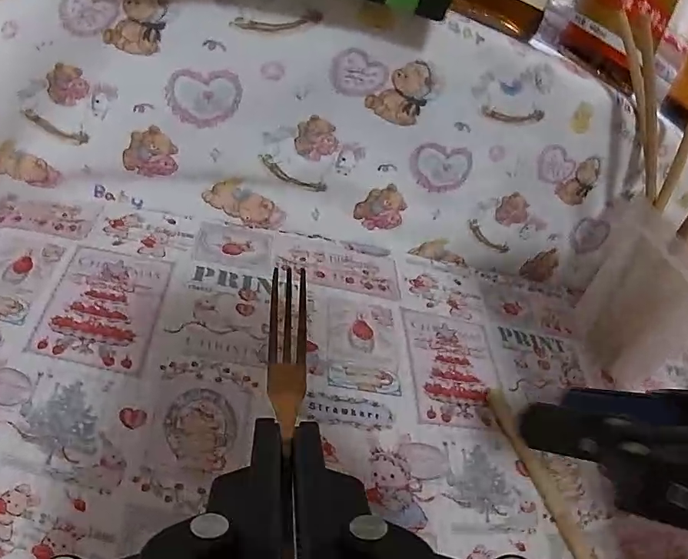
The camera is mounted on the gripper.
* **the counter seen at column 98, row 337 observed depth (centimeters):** 18.1
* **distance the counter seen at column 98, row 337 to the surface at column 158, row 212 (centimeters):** 9.4
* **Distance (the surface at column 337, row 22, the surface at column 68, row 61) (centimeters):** 12.9
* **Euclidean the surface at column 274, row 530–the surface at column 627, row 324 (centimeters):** 26.6
